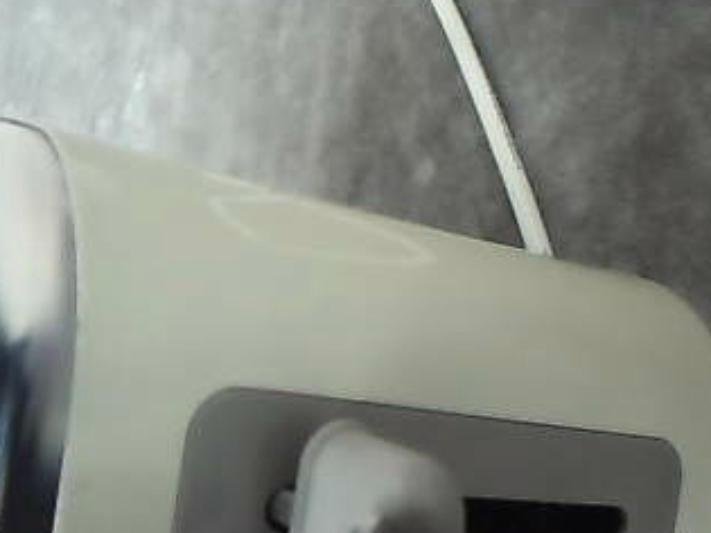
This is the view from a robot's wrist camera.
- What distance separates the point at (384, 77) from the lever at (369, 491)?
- About 29 centimetres.
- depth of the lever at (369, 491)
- Depth: 14 centimetres.
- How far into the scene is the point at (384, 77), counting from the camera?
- It's 41 centimetres away.
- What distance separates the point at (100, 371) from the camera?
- 14 centimetres from the camera.
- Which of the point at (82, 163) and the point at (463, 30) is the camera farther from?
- the point at (463, 30)
